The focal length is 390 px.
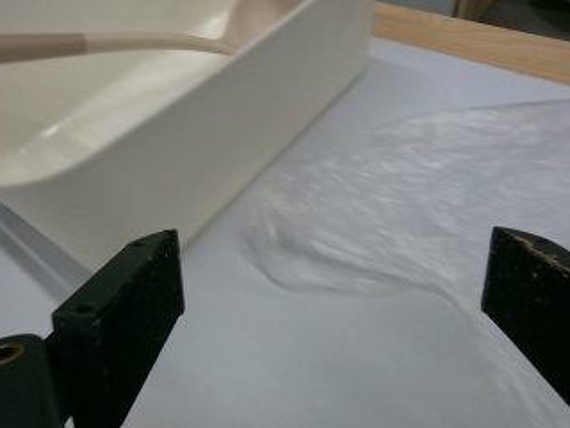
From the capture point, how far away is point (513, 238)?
3.51 inches

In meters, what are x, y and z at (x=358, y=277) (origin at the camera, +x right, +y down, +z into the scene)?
(0.039, 0.033, 0.202)

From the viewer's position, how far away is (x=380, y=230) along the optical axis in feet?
0.712

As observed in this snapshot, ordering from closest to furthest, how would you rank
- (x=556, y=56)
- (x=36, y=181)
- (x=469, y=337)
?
(x=36, y=181)
(x=469, y=337)
(x=556, y=56)

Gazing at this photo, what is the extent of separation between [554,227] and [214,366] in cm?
19.1

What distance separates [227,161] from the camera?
21.4 centimetres

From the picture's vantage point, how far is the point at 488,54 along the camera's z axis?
1.090ft

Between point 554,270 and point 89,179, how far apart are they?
151 millimetres

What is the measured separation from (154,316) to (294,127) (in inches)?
7.67

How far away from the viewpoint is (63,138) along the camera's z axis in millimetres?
307

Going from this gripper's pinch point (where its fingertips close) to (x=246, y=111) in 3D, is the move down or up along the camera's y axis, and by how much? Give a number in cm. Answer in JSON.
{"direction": "up", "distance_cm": 6.0}

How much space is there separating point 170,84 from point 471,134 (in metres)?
0.242

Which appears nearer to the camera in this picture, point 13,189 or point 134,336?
point 134,336

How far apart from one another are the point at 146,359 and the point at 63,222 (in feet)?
0.356

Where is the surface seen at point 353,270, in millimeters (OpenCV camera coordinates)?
(37, 30, 205)

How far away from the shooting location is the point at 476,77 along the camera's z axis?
0.288 m

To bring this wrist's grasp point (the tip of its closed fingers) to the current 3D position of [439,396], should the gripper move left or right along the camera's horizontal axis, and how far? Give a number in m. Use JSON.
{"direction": "right", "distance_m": 0.054}

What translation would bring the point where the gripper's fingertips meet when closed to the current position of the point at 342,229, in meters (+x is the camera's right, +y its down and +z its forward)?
(0.021, 0.002, 0.109)

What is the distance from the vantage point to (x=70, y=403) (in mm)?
65

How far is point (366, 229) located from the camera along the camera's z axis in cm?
21.9

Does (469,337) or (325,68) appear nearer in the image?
(469,337)

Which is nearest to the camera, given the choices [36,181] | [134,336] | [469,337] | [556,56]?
[134,336]

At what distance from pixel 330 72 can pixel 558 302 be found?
21.2 cm

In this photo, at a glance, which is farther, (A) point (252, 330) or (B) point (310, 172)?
(B) point (310, 172)

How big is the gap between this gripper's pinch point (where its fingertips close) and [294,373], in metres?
0.094

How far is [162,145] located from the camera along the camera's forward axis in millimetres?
168

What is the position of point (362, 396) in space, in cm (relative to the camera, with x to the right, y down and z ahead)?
(3.4, 8.0, 16.8)
